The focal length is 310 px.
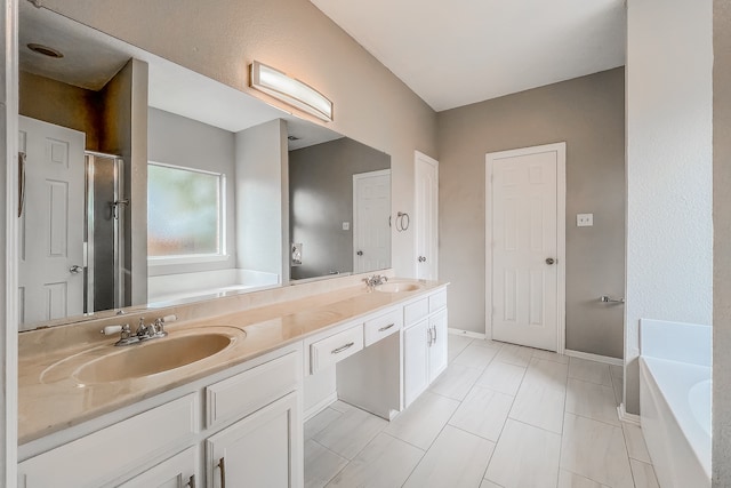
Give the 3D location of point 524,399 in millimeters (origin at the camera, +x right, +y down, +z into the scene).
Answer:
(1129, 1100, 2168)

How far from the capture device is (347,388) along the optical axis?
7.04 ft

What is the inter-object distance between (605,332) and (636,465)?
1.50 meters

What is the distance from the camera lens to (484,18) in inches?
84.3

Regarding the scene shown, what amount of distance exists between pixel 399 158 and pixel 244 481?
2.57 metres

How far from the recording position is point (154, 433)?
78 centimetres

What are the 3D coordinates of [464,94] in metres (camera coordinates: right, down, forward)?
(1.04, -1.58, 3.23)

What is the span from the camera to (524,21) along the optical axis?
7.10 ft

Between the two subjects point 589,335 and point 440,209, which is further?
point 440,209

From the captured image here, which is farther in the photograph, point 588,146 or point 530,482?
point 588,146

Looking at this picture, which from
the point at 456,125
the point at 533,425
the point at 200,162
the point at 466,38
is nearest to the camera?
the point at 200,162

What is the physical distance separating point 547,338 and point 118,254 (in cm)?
345

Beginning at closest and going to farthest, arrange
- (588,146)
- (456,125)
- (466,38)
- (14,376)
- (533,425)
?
(14,376) → (533,425) → (466,38) → (588,146) → (456,125)

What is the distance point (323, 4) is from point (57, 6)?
1.46 metres

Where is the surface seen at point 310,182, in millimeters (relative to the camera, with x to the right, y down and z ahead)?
(-363, -404, 2004)

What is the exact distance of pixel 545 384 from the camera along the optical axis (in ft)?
7.82

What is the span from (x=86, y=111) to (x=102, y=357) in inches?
33.3

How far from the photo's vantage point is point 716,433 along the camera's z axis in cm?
53

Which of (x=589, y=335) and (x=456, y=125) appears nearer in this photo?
(x=589, y=335)

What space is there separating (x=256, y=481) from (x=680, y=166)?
105 inches

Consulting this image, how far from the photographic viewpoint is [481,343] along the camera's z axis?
10.7ft

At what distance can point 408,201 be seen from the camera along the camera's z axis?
9.89ft

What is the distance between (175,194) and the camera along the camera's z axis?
4.39 feet
